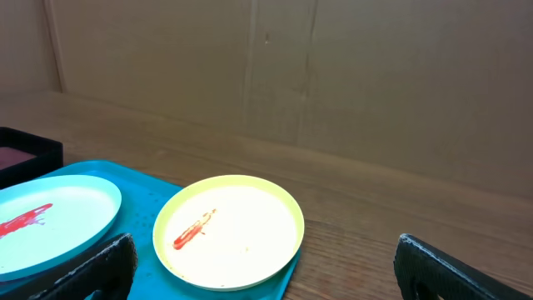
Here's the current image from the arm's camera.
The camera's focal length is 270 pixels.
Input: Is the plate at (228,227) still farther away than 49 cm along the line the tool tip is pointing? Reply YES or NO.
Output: NO.
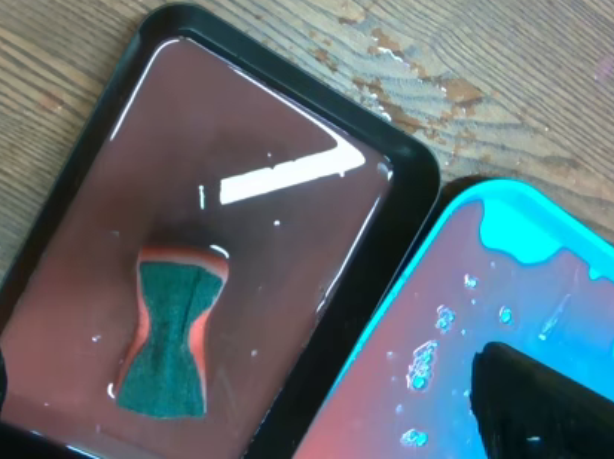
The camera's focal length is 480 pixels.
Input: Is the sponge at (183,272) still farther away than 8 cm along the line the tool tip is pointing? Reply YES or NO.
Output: YES.
